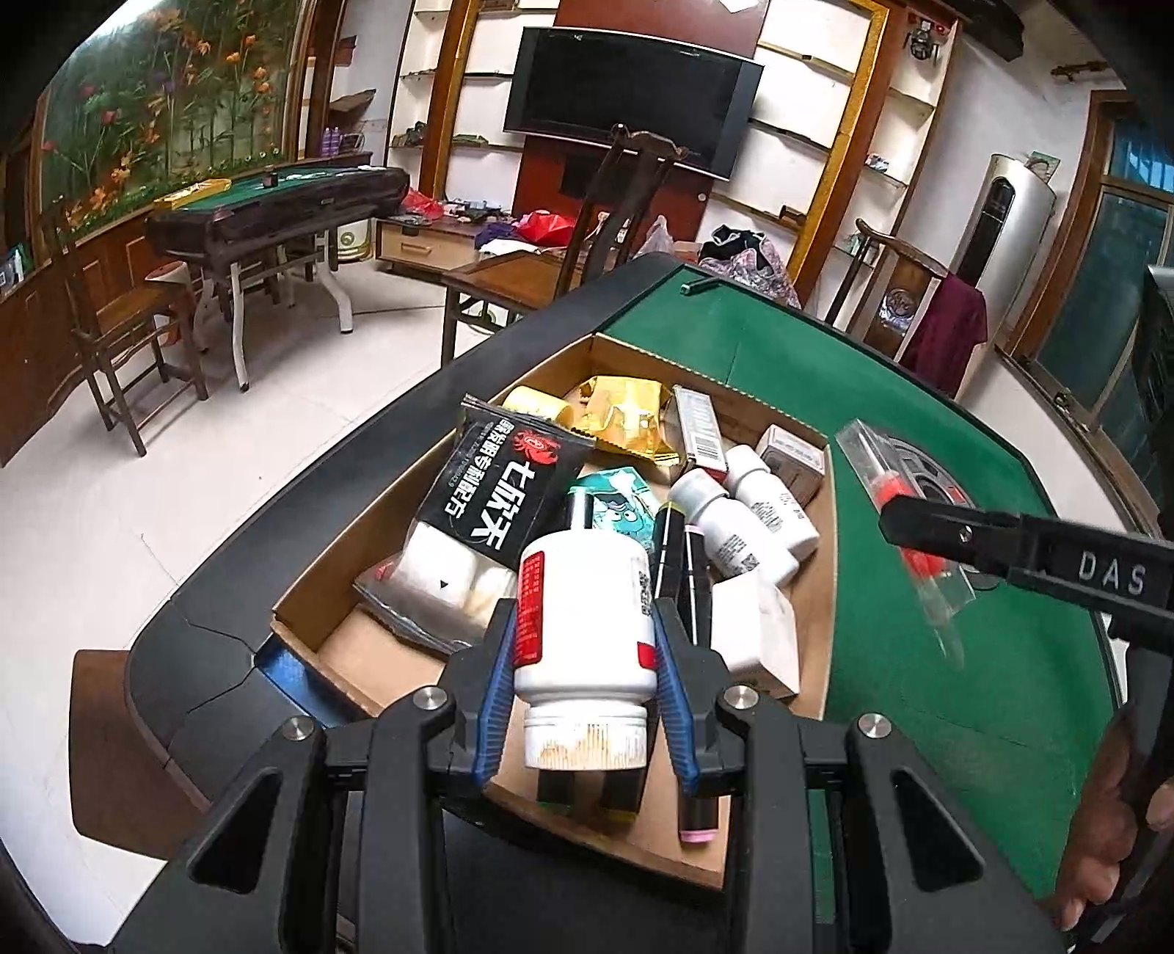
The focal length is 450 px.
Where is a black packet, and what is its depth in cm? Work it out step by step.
Location: (507, 492)
Edge pixels: (449, 459), (558, 508)
Size in the image = sqrt((558 - 449)**2 + (508 - 459)**2) = 120 px
Real size ~ 5.4 cm
Depth = focal length * real size / size in the image = 450 * 5.4 / 120 = 20.2 cm
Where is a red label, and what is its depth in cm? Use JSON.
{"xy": [530, 612], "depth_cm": 10.1}
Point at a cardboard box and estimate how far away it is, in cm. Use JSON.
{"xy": [323, 580], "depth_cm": 15.9}
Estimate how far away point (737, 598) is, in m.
0.186
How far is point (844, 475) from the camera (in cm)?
35.2
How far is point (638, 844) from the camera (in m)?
0.134
